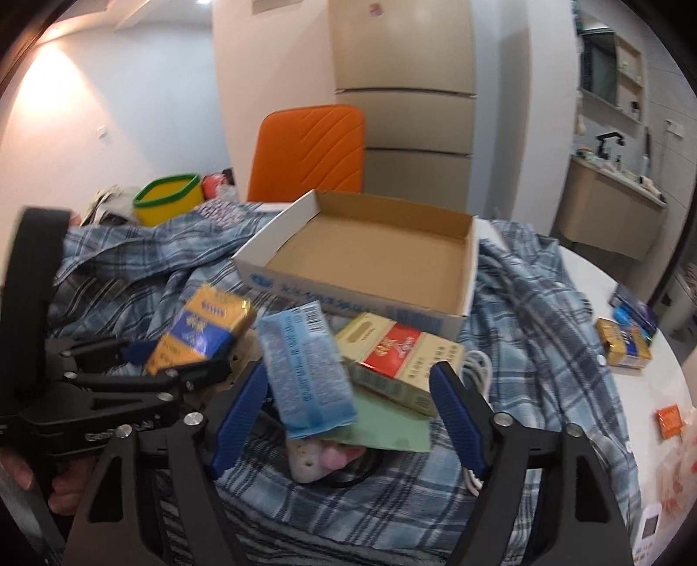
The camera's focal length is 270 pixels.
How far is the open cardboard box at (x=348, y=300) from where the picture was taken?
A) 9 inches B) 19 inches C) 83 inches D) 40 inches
A
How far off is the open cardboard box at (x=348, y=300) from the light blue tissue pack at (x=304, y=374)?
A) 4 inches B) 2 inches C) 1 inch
A
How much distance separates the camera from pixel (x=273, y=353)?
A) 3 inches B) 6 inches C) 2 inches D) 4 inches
B
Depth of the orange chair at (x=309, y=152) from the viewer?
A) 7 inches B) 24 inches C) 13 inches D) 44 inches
B
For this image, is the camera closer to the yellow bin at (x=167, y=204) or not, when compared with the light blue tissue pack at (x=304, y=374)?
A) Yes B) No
B
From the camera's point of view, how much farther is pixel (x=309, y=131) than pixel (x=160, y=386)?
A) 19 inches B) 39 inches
A
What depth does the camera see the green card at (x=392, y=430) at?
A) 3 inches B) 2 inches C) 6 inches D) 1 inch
C
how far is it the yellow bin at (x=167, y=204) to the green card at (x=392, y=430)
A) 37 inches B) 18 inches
B
